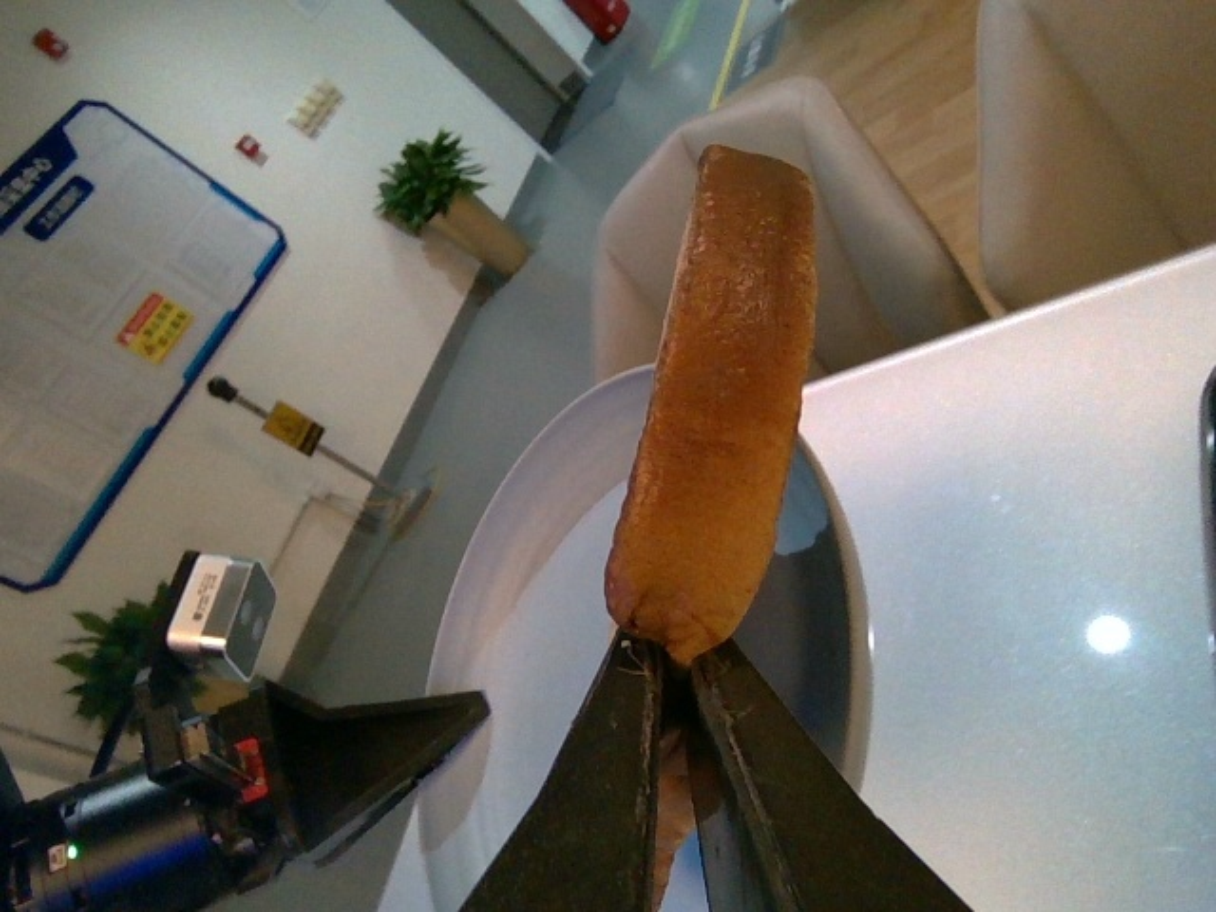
1. How much jaw opening does the bread at (694, 536) require? [m]
0.018
2. depth check: the bread at (694, 536) vs the plate at (525, 631), which is farther
plate
